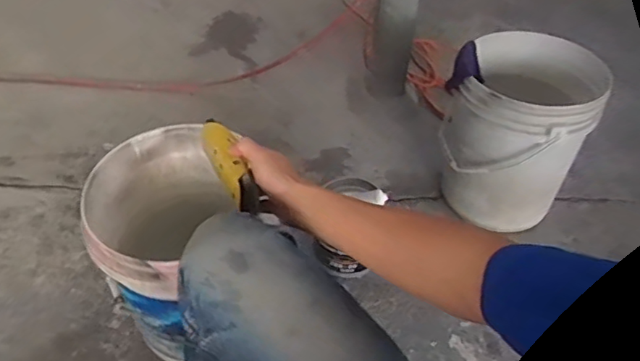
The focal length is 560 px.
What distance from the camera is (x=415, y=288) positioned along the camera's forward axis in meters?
0.545

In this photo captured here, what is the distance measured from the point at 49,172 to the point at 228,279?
1025 mm

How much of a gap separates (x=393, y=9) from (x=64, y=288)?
0.996 m

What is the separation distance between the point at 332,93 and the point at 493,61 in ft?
1.525

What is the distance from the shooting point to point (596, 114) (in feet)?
3.547

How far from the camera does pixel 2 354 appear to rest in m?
1.052

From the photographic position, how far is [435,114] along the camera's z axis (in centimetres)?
157.6

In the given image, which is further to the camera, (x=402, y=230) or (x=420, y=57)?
(x=420, y=57)

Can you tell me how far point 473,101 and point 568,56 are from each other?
287 millimetres

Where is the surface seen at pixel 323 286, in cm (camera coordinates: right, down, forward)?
(0.4, 10.8, 56.8)

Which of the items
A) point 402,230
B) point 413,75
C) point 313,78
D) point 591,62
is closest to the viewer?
point 402,230

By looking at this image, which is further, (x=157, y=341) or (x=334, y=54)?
(x=334, y=54)

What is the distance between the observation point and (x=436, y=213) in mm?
1346

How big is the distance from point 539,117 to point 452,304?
66.8 cm

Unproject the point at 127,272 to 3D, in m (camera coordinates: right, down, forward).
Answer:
(-0.275, 0.131, 0.800)

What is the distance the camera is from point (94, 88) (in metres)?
1.553

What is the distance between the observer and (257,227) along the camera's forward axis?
21.60 inches

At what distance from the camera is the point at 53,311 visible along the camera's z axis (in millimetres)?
1113

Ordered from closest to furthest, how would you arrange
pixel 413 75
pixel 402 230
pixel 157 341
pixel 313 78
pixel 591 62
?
1. pixel 402 230
2. pixel 157 341
3. pixel 591 62
4. pixel 313 78
5. pixel 413 75

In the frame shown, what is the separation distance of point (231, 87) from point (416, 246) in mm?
1139

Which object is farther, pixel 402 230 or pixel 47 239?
pixel 47 239

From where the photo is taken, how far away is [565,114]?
1.066 meters

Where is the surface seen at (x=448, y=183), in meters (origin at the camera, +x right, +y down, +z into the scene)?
(0.294, 0.007, 1.280)
